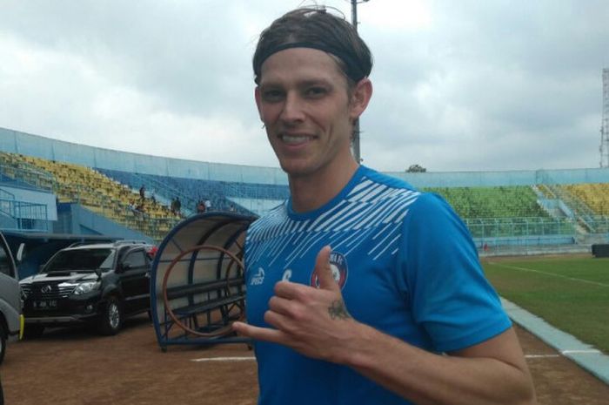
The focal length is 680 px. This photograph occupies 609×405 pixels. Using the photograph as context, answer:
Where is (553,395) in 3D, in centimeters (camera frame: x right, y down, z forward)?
(258, 200, 705)

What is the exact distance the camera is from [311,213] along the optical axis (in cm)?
198

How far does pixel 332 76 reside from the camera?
1.89 m

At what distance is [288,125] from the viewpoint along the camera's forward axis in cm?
190

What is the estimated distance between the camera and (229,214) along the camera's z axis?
38.1 feet

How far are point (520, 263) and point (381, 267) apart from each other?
35.7 meters

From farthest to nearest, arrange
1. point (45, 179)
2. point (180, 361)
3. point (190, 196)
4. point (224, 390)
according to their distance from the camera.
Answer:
1. point (190, 196)
2. point (45, 179)
3. point (180, 361)
4. point (224, 390)

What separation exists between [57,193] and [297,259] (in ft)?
101

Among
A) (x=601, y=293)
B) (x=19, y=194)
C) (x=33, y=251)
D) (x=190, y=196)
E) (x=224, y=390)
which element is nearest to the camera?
(x=224, y=390)

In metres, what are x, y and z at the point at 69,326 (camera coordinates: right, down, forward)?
(-4.52, 2.37, 13.09)

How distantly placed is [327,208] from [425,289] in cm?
45

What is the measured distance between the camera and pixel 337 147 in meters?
1.95

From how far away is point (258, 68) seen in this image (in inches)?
80.4

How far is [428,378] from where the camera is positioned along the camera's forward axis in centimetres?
151

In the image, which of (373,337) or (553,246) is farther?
(553,246)

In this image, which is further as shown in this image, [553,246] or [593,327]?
[553,246]

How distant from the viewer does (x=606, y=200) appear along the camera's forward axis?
60438 mm

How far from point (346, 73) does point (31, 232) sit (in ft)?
63.5

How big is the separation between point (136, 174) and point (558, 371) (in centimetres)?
3912

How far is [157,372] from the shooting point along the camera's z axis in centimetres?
955

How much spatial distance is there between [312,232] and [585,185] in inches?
2575

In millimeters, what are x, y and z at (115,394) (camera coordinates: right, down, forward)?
(-2252, 2288, 8109)

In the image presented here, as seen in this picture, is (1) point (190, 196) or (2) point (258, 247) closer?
(2) point (258, 247)
